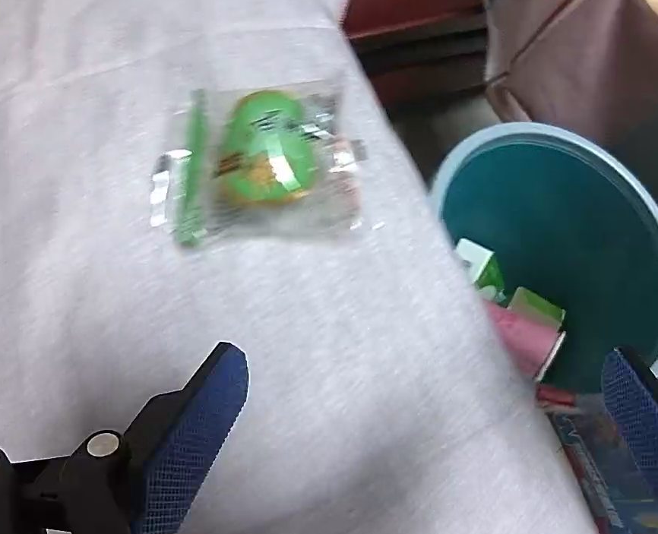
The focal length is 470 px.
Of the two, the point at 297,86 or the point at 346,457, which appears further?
the point at 297,86

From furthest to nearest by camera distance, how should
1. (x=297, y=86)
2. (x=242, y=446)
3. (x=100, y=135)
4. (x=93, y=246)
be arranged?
(x=297, y=86), (x=100, y=135), (x=93, y=246), (x=242, y=446)

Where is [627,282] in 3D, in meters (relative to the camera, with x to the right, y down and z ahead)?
(0.273, 0.019, 0.366)

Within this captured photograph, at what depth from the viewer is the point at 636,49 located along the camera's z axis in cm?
31.8

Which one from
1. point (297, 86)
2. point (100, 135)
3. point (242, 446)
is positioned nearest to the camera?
point (242, 446)

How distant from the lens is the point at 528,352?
359mm

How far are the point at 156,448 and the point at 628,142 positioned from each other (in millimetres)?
451

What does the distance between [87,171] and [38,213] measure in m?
0.033

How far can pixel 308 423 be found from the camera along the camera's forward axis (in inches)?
7.13

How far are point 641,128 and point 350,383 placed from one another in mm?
362

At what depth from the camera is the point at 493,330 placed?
8.30 inches

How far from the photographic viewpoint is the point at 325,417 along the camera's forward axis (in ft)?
0.600

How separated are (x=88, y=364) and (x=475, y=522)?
17.4 centimetres

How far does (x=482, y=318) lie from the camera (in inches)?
8.30

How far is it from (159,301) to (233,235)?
0.147 ft

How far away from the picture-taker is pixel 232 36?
255 millimetres

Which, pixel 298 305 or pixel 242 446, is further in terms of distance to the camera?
pixel 298 305

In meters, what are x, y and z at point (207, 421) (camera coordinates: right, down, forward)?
(-0.028, 0.034, 0.097)

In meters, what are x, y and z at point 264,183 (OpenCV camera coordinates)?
(-0.027, -0.033, 0.187)

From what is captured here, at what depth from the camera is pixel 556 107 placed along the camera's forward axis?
40.4cm

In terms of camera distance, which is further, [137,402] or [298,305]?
[298,305]

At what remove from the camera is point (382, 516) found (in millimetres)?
169

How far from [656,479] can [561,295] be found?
1.425 feet
